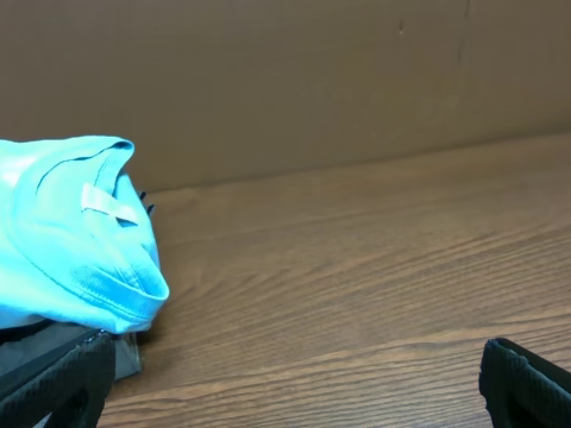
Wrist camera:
Q1. Along the gripper's pointing direction, how far is the fingertip plane from the garment at column 39, row 247?
(A) 11.0 in
(B) 5.9 in
A1. B

Q2. Say whether the garment at column 39, row 247 is left of the gripper.
(A) Yes
(B) No
A2. A

